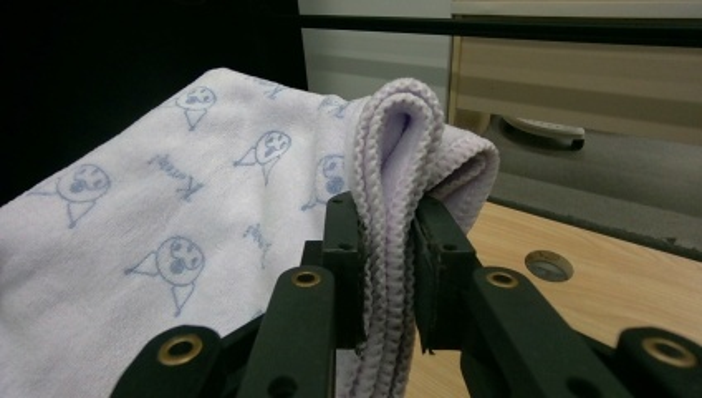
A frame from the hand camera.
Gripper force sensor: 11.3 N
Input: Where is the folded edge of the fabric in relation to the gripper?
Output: between the gripper's fingers
Input: From the camera's point of view, how much farther is the surface at (322, 48) than the surface at (416, 382)?
Output: 1.244 meters
Input: What's nearer the camera in this picture, the surface at (677, 242) or the surface at (411, 146)?
Output: the surface at (411, 146)
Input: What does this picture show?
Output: A dark robot gripper is pinching the folded edge of a pale towel printed with blue cartoon drawings, with a light wooden surface behind it.
Input: Quick one: depth of the surface at (408, 63)?
Output: 1.428 meters
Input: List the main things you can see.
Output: gripper, printed towel, wooden surface
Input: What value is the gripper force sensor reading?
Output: The gripper force sensor reads 11.3 N.
Input: Is the towel located at (398, 156) more distant from the camera than 0.2 meters?
Output: no
